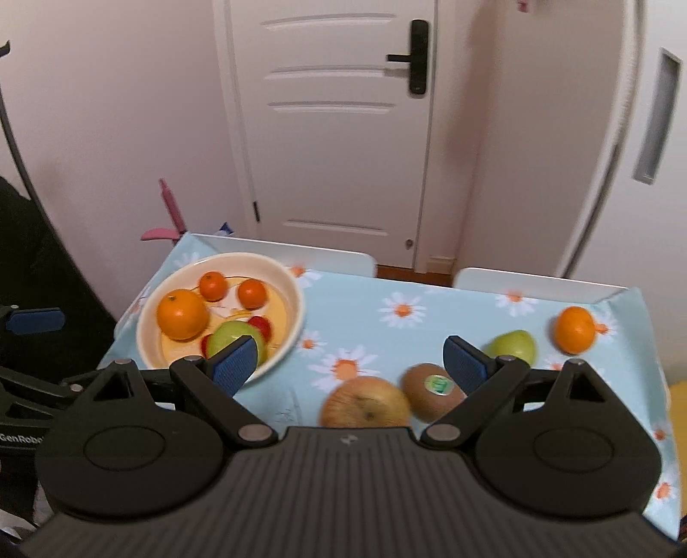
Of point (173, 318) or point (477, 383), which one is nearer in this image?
point (477, 383)

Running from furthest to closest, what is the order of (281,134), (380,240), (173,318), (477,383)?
(380,240) > (281,134) > (173,318) > (477,383)

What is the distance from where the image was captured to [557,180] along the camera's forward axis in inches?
17.34

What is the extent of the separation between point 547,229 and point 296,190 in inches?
43.07

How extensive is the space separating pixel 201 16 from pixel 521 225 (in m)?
1.248

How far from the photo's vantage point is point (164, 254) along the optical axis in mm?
971

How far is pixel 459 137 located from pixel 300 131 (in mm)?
613

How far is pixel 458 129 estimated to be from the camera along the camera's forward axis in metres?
1.052

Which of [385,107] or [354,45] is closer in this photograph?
[354,45]

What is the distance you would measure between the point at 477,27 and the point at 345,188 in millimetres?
838

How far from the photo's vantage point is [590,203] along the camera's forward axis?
0.345 meters

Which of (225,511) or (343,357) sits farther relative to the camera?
(343,357)

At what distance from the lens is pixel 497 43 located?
0.728 meters

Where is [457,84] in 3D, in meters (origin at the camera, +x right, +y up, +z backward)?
(0.380, 0.625, -0.942)

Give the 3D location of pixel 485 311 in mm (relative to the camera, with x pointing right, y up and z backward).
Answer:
(168, -58, -365)

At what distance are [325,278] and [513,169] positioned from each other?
0.566 m

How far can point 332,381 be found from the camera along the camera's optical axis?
305 millimetres

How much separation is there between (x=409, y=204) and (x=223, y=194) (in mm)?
797

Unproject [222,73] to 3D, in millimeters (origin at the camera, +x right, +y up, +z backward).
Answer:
(-503, 763, -1046)

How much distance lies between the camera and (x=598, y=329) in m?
0.330

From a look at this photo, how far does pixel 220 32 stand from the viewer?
3.036ft

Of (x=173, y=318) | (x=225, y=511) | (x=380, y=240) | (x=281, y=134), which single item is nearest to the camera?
(x=225, y=511)

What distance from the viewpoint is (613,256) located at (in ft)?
1.253
